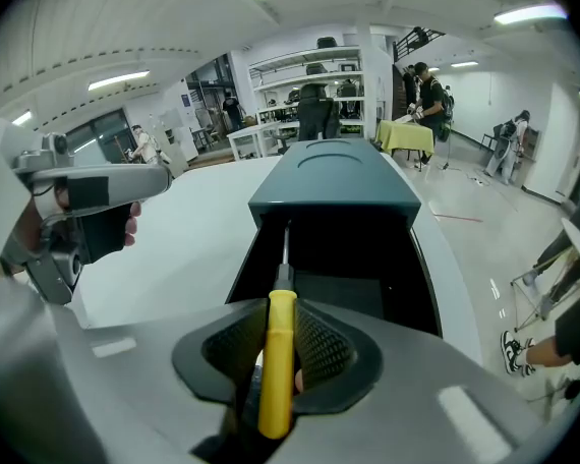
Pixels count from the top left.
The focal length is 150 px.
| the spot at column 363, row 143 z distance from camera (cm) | 23.5 |
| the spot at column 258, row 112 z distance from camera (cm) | 244.0 |
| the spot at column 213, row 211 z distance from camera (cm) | 30.1 |
